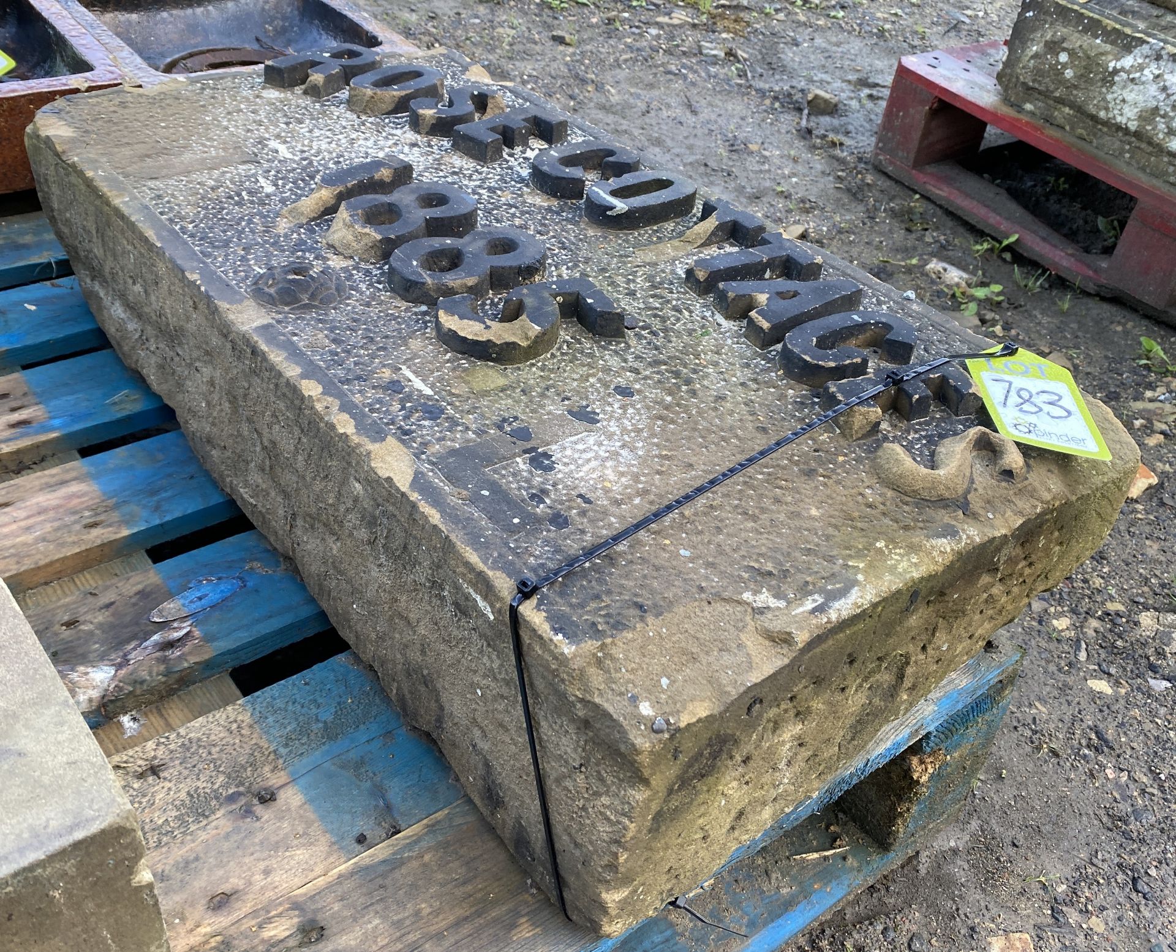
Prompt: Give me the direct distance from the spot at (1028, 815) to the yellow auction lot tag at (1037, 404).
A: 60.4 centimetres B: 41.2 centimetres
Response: B: 41.2 centimetres

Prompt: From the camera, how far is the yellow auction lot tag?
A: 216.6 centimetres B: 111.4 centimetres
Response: B: 111.4 centimetres

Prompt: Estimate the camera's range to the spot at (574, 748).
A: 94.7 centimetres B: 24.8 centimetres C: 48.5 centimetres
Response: A: 94.7 centimetres

